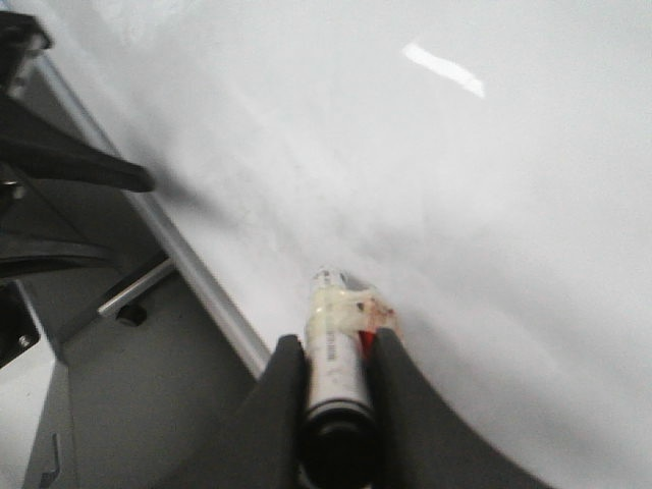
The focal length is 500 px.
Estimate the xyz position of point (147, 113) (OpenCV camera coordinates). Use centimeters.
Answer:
(-12.0, -7.9, 32.8)

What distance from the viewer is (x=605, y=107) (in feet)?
0.56

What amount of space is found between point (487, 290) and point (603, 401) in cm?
5.5

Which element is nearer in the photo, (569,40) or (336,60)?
(569,40)

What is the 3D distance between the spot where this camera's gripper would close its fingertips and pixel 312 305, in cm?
2.5

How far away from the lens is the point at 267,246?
27.4 cm

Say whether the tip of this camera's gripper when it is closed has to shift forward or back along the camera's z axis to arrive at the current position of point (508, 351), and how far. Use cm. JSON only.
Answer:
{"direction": "forward", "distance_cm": 8.2}

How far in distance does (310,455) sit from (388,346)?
0.088 ft

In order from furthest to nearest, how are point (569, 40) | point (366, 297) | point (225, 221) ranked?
point (225, 221), point (569, 40), point (366, 297)

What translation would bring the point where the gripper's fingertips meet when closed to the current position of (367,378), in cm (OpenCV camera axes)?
(0.6, -0.5, -2.6)

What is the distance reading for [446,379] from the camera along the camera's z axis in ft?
0.72

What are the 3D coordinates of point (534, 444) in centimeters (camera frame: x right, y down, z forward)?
(8.0, 8.2, 19.7)

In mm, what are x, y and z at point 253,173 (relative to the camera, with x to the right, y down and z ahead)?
(-42, -33, 274)

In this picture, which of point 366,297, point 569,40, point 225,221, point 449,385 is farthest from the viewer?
point 225,221

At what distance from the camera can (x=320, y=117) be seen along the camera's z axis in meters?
0.25

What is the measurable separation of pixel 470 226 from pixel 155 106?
0.22 metres

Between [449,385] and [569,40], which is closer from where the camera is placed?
[569,40]

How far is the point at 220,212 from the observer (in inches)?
11.56

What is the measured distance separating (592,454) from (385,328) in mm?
124

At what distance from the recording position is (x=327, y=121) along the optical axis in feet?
0.80

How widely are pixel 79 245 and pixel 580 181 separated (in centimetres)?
22.5

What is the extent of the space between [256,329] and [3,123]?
0.16 m

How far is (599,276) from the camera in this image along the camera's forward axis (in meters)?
0.17

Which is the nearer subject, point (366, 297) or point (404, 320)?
point (366, 297)

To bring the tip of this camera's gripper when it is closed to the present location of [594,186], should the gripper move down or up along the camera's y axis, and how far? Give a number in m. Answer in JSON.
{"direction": "up", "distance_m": 0.048}

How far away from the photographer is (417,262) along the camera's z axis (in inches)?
8.83

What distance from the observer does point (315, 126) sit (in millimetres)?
249
